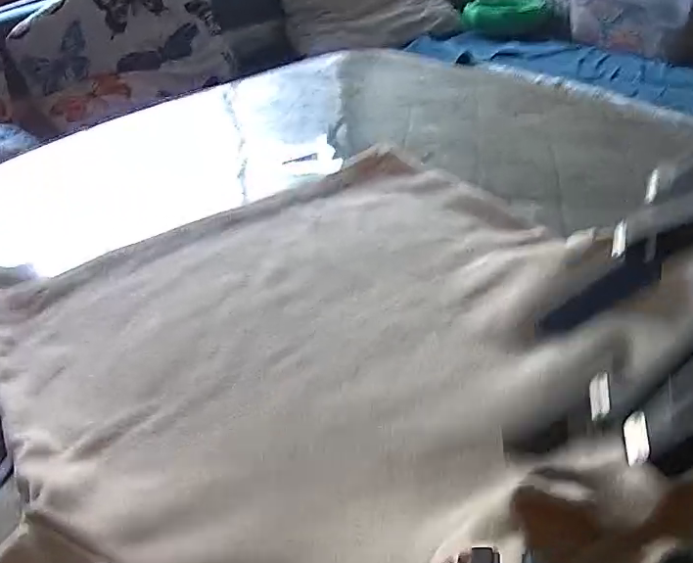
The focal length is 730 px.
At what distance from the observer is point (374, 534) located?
21.5cm

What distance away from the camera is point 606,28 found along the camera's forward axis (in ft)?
6.678

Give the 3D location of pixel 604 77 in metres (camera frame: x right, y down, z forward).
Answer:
(0.654, -0.556, 1.789)

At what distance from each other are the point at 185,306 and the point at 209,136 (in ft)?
0.936

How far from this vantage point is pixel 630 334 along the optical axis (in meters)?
0.284

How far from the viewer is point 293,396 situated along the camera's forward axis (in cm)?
28.2

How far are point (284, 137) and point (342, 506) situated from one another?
15.73 inches

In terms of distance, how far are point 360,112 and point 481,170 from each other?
17.5cm

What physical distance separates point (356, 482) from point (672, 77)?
1864mm

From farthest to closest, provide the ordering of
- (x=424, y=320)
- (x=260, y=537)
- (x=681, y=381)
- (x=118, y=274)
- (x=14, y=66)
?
1. (x=14, y=66)
2. (x=118, y=274)
3. (x=424, y=320)
4. (x=260, y=537)
5. (x=681, y=381)

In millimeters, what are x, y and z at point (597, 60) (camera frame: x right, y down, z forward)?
(688, -656, 1939)

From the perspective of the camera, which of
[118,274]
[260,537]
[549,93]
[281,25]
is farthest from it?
[281,25]

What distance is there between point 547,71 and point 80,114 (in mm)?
1268

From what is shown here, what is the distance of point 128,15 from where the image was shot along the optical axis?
193.7 cm

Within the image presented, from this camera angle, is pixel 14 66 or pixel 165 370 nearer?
pixel 165 370

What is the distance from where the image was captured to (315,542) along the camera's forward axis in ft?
0.705

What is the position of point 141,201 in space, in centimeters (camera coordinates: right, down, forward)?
(-14.4, -5.8, 49.3)

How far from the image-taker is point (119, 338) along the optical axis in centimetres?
33.6

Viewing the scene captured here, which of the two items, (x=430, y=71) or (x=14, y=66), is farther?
(x=14, y=66)

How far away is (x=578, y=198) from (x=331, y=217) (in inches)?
5.95

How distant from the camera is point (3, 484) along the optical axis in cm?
26.8

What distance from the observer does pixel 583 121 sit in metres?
0.563

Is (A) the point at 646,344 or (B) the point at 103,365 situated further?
(B) the point at 103,365
